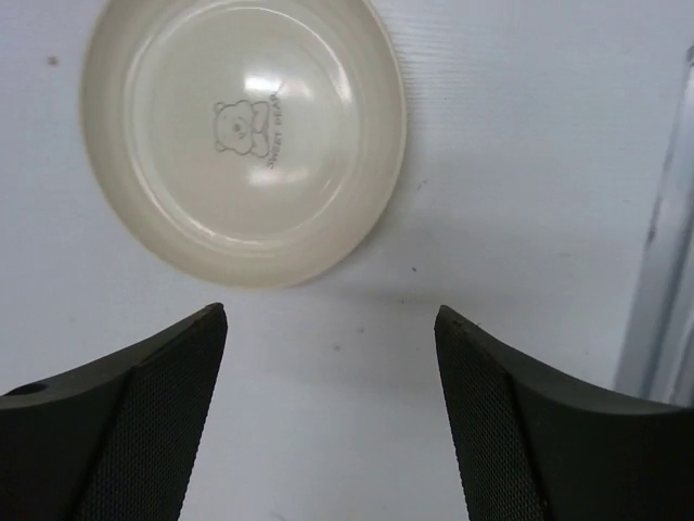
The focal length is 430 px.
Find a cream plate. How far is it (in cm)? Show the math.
Pixel: (244, 124)
Edge pixels: (86, 143), (403, 143)
Apparent span = 403 - 86 = 317 px
True span ≈ 20.1 cm
Distance from the camera = focal length * true span / apparent span = 430 * 20.1 / 317 = 27.3 cm
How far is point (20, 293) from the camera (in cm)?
32.5
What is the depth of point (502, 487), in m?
0.084
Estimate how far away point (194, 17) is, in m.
0.261
